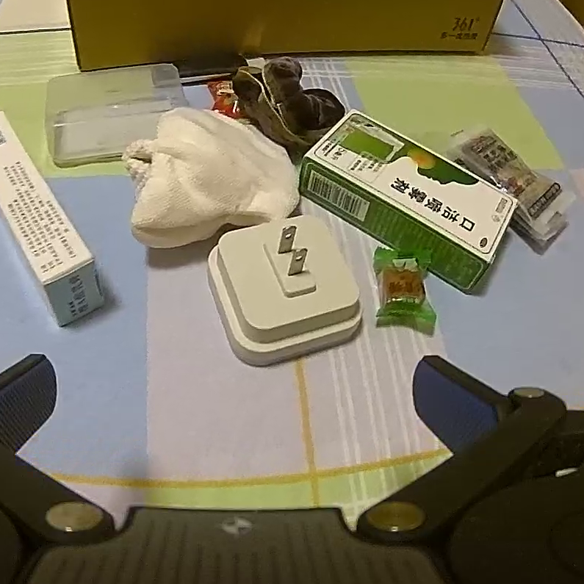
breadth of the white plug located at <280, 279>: 6 cm
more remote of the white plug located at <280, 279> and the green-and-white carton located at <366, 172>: the green-and-white carton
